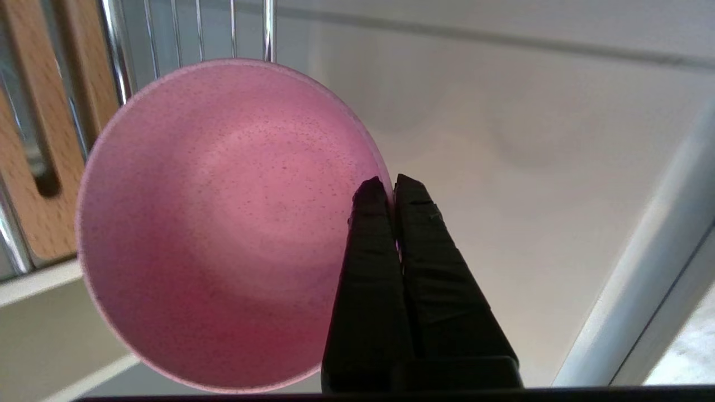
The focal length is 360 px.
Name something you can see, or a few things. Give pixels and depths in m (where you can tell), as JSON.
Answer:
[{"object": "pink bowl", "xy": [224, 223], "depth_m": 0.175}, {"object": "wooden strip", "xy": [66, 212]}]

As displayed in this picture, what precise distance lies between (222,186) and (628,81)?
0.670 feet

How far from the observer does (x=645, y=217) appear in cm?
18.9

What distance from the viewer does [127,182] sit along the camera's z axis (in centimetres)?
14.6

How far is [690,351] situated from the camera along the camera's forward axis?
176 millimetres

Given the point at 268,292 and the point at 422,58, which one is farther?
the point at 422,58

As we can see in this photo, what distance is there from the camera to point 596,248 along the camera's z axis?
0.21m

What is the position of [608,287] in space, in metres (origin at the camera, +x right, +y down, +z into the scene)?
(0.148, 0.048, 0.211)

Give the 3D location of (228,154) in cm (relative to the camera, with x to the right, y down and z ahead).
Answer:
(-6.0, -2.4, 16.9)

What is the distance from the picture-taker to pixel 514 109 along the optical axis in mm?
217

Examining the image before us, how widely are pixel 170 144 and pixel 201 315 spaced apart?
7.4 centimetres

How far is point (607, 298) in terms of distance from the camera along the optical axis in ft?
0.70

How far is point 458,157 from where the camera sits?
9.88 inches

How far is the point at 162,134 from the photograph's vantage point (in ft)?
0.49

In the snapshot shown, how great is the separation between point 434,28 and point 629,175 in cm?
14.3

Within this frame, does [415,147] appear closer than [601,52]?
No

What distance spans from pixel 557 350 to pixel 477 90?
183 millimetres

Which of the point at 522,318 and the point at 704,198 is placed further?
the point at 522,318
